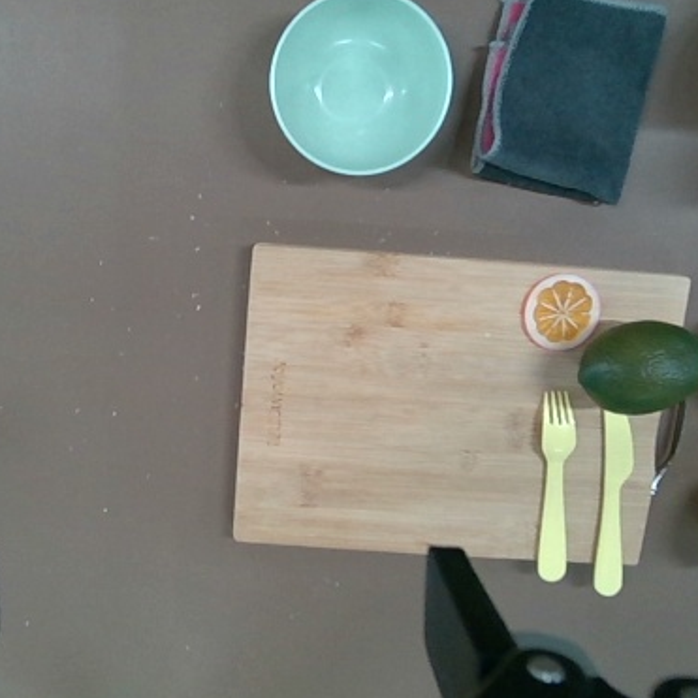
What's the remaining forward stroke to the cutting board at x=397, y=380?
About 38.7 cm, forward only.
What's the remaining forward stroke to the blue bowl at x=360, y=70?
About 37.3 cm, forward only.
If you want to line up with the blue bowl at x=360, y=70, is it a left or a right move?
From what I can see, right.
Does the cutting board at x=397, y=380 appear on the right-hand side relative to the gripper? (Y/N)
Y
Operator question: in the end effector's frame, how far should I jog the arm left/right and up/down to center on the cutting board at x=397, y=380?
Go 11.5 cm right and 4.8 cm down.
